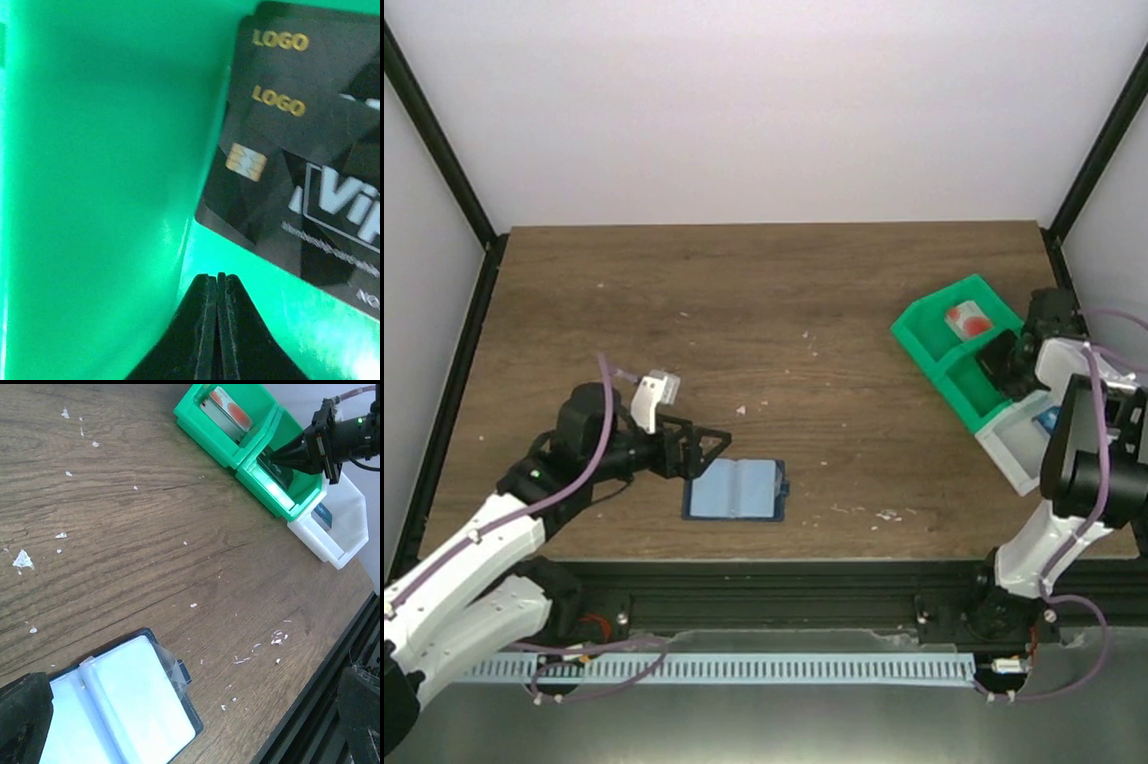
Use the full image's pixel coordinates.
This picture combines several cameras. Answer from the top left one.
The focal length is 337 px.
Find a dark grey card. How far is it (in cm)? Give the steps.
Location: (351, 165)
Opposite edges: (338, 298), (377, 16)
Apparent span = √((377 - 338)² + (298 - 16)²) = 285 px
Real span ≈ 7.9 cm
Depth = focal length × real span / apparent span = 337 × 7.9 / 285 = 9.3 cm
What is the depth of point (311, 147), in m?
0.095
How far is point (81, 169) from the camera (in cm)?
7.2
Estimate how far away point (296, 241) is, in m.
0.103
